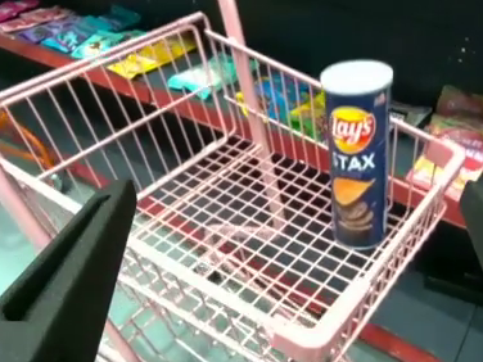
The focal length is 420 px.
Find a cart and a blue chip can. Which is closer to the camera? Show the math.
Cart: pixel (306, 339), depth ≈ 29.0 cm
Blue chip can: pixel (356, 154), depth ≈ 41.4 cm
Comparison: 29.0 < 41.4
Closer to the camera: cart
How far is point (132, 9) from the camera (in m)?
1.241
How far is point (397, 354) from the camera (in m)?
0.965
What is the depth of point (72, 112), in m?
1.579
